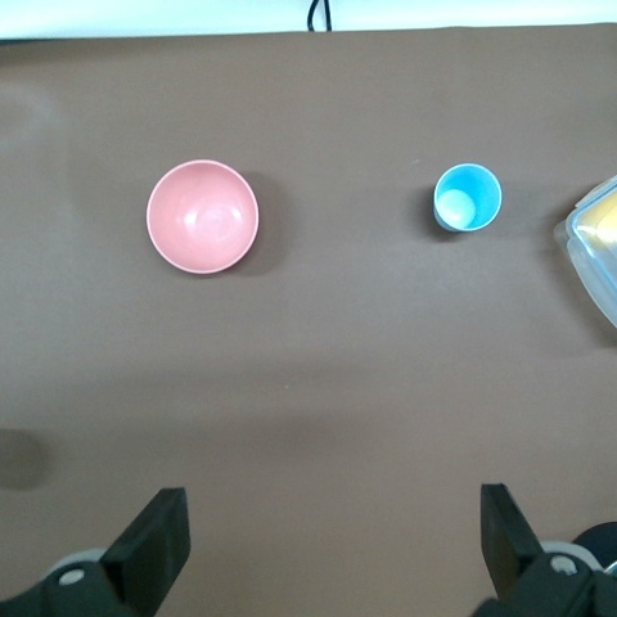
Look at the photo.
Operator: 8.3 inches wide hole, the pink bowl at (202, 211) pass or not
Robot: Yes.
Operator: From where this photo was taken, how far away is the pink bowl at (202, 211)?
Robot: 24.8 inches.
